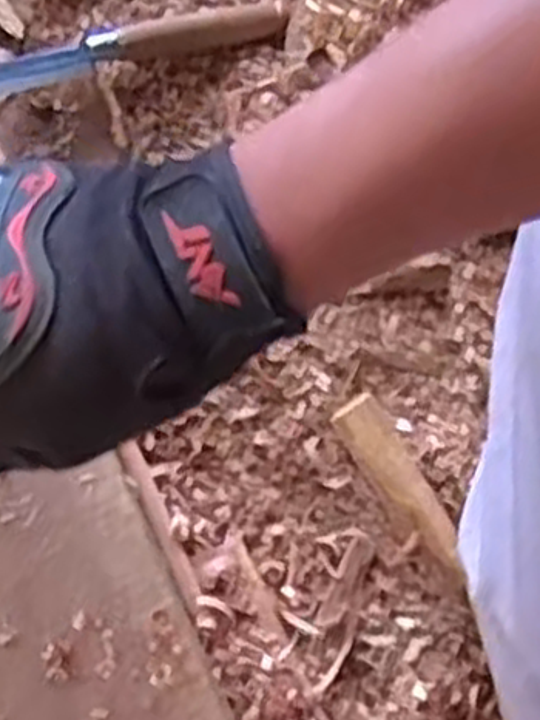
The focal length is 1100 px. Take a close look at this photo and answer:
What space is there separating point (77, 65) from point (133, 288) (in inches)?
8.83

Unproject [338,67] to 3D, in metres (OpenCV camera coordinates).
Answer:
(0.035, -0.148, 0.544)

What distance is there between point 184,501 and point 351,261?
226 mm

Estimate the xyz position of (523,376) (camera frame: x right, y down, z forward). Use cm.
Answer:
(10.4, 0.5, 47.1)

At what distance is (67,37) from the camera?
53.2 cm

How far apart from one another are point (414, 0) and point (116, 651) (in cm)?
34.8

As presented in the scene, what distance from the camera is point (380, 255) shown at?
329 mm

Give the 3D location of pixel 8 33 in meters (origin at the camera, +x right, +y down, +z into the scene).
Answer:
(-0.133, -0.165, 0.533)

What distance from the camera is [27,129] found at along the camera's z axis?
1.718ft

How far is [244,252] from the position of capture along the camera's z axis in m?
0.32

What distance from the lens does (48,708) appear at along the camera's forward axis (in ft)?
1.48

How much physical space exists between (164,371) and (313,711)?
242 millimetres

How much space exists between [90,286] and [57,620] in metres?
0.19

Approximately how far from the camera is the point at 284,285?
32.6 centimetres

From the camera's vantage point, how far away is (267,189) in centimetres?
32.2

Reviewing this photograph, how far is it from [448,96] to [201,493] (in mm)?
265

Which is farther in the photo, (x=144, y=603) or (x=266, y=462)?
(x=266, y=462)

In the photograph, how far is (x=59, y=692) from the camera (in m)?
0.45

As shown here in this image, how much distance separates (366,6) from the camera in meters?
0.55
